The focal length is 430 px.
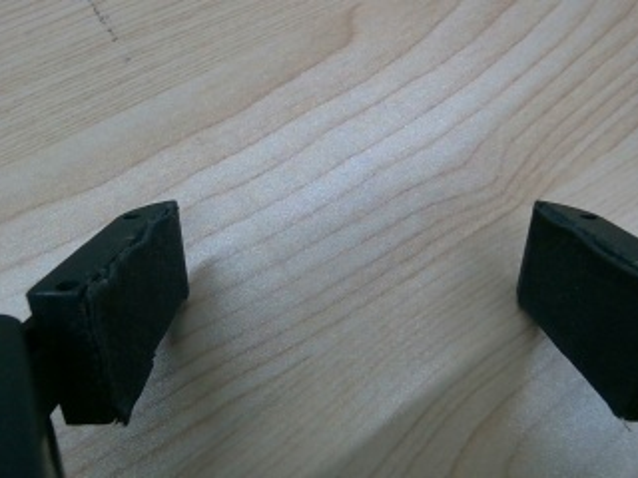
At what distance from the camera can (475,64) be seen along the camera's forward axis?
5.28 inches

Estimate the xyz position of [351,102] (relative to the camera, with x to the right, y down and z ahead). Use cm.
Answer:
(1.0, -4.0, 12.8)

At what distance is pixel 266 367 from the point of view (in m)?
0.098

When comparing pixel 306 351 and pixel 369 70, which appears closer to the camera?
pixel 306 351

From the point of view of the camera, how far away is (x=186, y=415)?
94 millimetres

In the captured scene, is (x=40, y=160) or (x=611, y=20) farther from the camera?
(x=611, y=20)

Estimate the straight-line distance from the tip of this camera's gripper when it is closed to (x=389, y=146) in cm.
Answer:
2.9

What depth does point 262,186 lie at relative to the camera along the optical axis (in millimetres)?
117

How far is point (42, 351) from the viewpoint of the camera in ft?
0.210

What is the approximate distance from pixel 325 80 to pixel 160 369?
92 millimetres

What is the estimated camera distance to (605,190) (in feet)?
0.383

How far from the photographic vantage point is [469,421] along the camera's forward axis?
9.4 centimetres

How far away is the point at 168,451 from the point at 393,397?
0.049 meters

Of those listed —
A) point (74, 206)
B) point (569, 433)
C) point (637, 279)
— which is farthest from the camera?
point (74, 206)

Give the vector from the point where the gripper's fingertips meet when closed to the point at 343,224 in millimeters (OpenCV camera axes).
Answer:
(0, 1, 5)

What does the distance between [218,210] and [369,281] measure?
4.3cm

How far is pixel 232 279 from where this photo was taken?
0.106 meters

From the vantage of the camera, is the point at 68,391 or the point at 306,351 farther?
the point at 306,351

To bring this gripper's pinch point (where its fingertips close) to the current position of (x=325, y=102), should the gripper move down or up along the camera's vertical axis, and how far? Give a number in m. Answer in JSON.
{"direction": "up", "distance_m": 0.036}

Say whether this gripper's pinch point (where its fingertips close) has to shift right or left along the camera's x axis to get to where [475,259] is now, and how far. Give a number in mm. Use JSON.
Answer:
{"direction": "right", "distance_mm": 33}

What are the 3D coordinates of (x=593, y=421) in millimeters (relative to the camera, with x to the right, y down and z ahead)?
(60, 40, 93)

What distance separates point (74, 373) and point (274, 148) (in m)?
0.076

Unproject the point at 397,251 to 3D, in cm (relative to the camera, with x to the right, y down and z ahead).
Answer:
(2.0, 0.3, 10.9)

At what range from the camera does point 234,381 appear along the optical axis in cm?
9.7

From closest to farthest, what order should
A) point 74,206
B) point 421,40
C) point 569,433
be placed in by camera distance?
point 569,433, point 74,206, point 421,40

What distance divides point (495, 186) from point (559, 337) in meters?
0.048

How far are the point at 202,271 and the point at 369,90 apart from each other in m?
0.072
